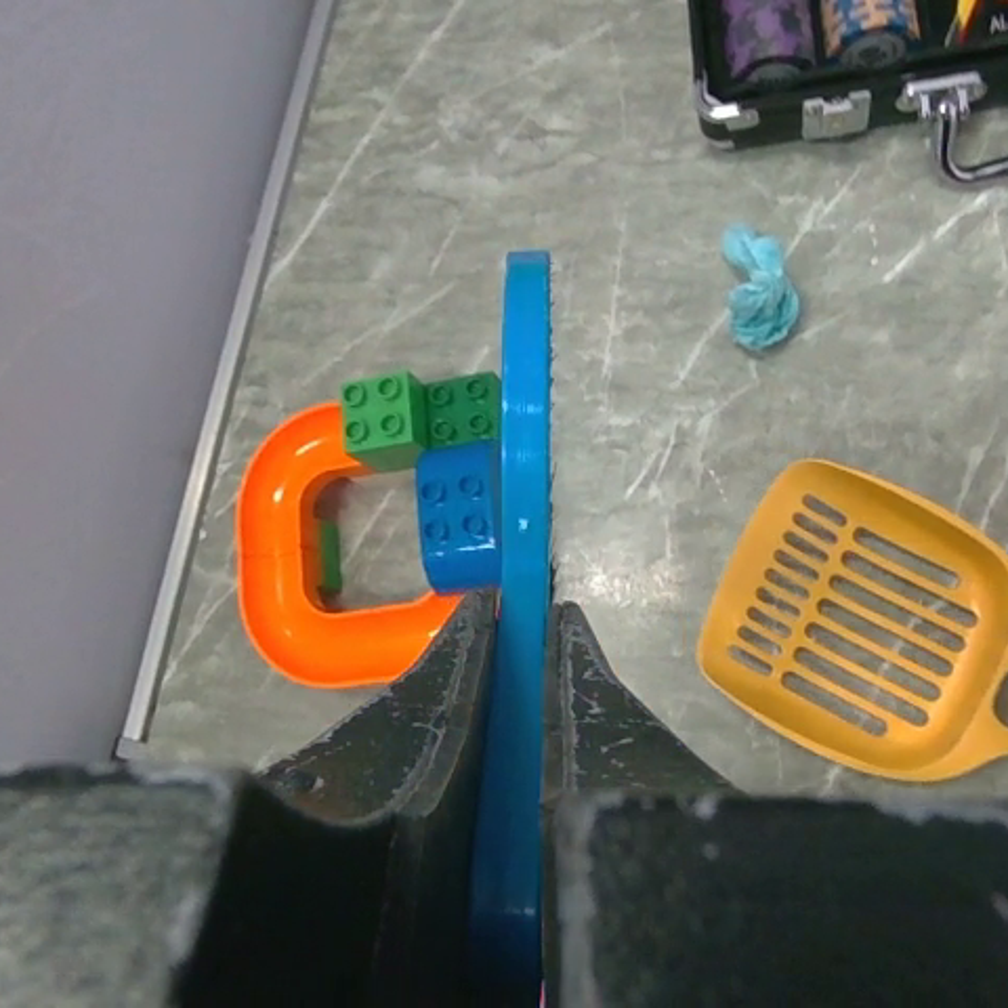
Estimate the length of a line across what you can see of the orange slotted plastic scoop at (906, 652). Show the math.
Actual size ~ 10.2 cm
Edge pixels: (850, 764), (970, 526)
Apparent size = sqrt((970 - 850)**2 + (764 - 526)**2) = 267 px
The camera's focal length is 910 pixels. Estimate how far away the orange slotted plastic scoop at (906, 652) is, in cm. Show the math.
Depth = focal length * actual size / apparent size = 910 * 10.2 / 267 = 34.8 cm
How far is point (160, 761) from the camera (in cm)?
43.9
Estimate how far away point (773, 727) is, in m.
0.352
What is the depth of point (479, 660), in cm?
11.1
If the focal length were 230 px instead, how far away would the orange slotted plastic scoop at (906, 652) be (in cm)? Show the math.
Depth = focal length * actual size / apparent size = 230 * 10.2 / 267 = 8.8 cm
